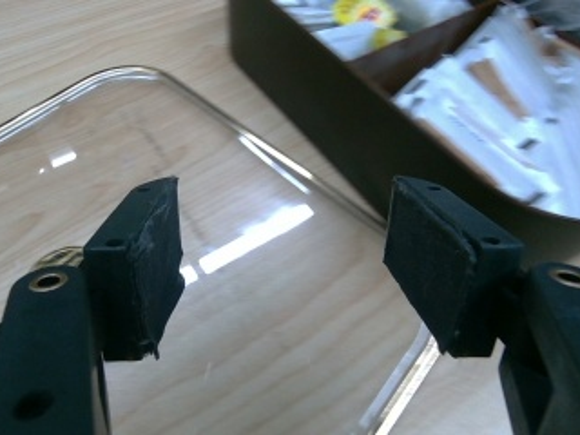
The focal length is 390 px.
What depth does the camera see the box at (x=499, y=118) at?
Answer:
19.5 centimeters
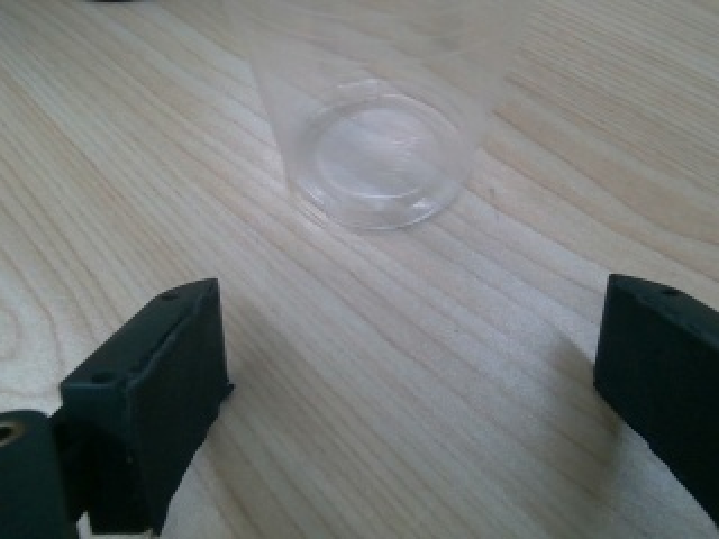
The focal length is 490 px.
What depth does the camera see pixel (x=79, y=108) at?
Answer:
14.3 centimeters
